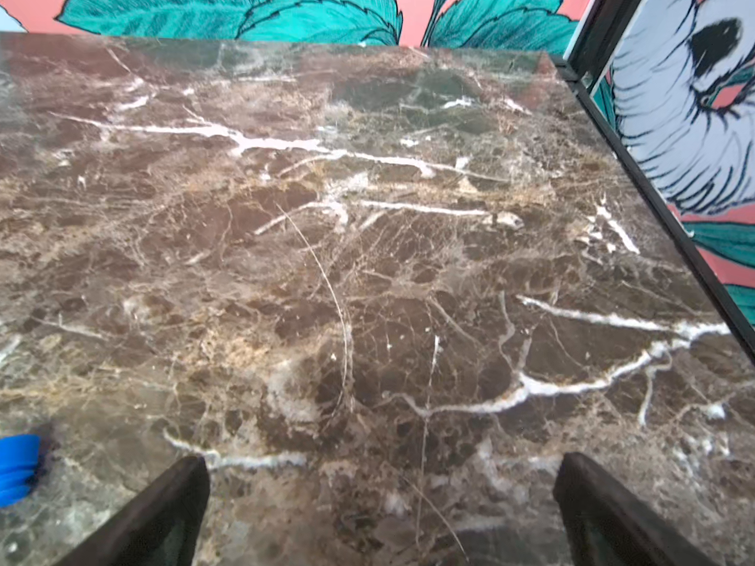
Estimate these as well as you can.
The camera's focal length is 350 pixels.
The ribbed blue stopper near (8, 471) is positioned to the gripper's left.
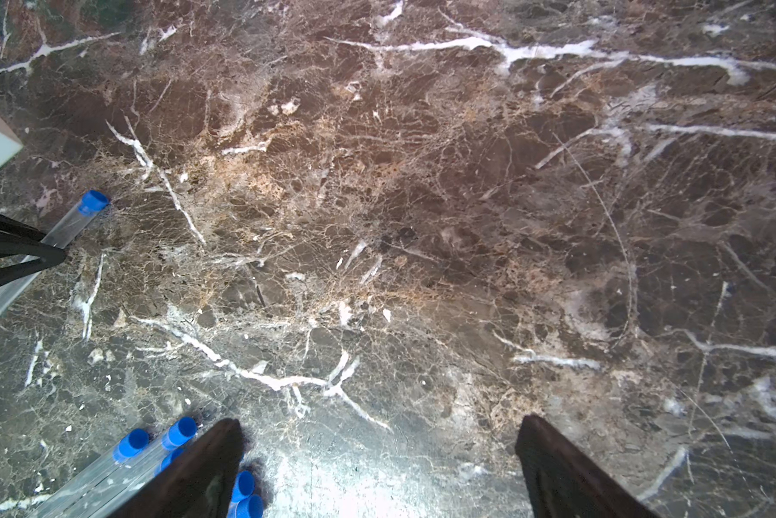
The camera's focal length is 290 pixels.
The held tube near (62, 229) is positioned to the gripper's left.
